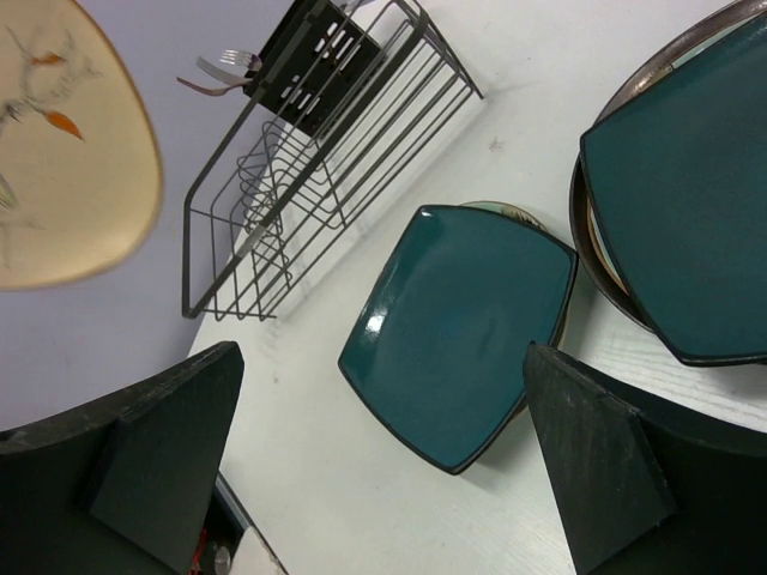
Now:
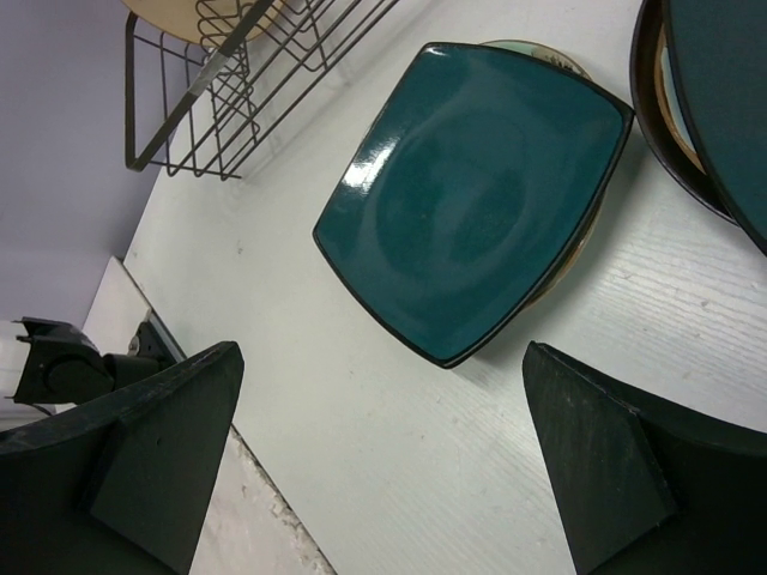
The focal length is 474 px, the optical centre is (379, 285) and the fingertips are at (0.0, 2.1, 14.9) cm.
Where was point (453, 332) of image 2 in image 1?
[460, 441]
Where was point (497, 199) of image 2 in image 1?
[487, 324]
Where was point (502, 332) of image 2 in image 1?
[501, 435]
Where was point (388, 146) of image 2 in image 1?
[397, 286]
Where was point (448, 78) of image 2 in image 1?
[440, 231]
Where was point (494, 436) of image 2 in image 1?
[505, 538]
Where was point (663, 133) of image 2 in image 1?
[600, 270]
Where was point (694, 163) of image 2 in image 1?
[623, 289]
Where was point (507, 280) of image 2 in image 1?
[498, 393]
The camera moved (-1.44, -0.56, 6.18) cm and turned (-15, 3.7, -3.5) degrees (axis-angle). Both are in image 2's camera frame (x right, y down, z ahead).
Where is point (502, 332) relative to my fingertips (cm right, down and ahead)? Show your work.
Same point in image 1: (501, 435)
Lens distortion: small
Corrected for the turn = (501, 435) rotated by (15, -3.7, 3.5) degrees = (459, 311)
Parallax in x = 459 − 502 = -43 px
Pixels from centre = 459 − 379 = 80 px
Depth = (focal length × move right − pixels from centre × move ahead) ÷ parallax = (474 × (-1.44) − 80 × 6.18) ÷ (-43) = (-682.56 − 494.4) ÷ (-43) = -1176.96 ÷ (-43) = 27.4 cm
Right of the camera = (x − centre x) × depth ÷ focal length = (502 − 379) × 27.4 ÷ 474 = 7.1 cm
Down from the camera = (y − centre y) × depth ÷ focal length = (332 − 285) × 27.4 ÷ 474 = 2.7 cm
Offset = (right, down, depth) − fingertips = (7.1, 2.7, 27.4) − (0.0, 2.1, 14.9) = (7.1, 0.6, 12.5) cm
Between the fingers? no
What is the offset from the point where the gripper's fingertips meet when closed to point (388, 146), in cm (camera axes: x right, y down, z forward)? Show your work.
Same point in image 1: (397, 286)
Lens distortion: small
Corrected for the turn = (397, 286) rotated by (15, -3.7, 3.5) degrees = (370, 159)
Parallax in x = 370 − 388 = -18 px
Pixels from centre = 370 − 379 = -9 px
Depth = (focal length × move right − pixels from centre × move ahead) ÷ parallax = (474 × (-1.44) − (-9) × 6.18) ÷ (-18) = (-682.56 − (-55.62)) ÷ (-18) = -626.94 ÷ (-18) = 34.8 cm
Right of the camera = (x − centre x) × depth ÷ focal length = (388 − 379) × 34.8 ÷ 474 = 0.7 cm
Down from the camera = (y − centre y) × depth ÷ focal length = (146 − 285) × 34.8 ÷ 474 = -10.2 cm
Offset = (right, down, depth) − fingertips = (0.7, -10.2, 34.8) − (0.0, 2.1, 14.9) = (0.7, -12.3, 19.9) cm
Between the fingers? no
